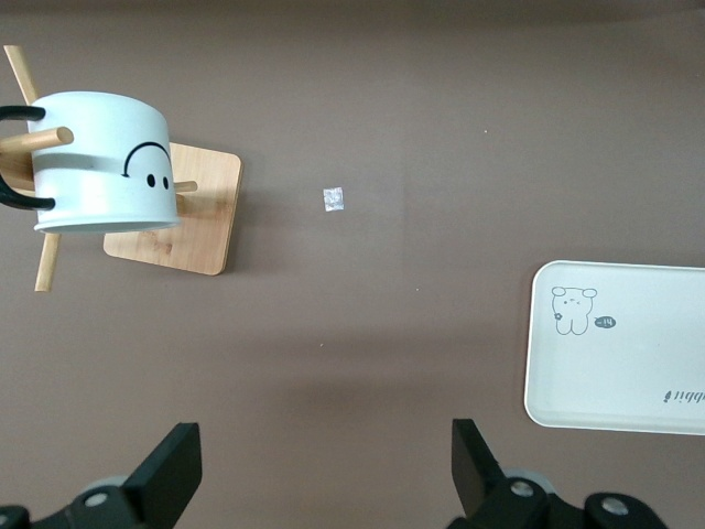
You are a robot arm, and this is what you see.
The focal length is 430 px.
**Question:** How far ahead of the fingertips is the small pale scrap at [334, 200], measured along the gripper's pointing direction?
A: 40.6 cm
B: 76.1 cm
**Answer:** A

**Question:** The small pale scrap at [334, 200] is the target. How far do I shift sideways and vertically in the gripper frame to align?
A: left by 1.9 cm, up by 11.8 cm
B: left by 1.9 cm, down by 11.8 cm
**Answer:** A

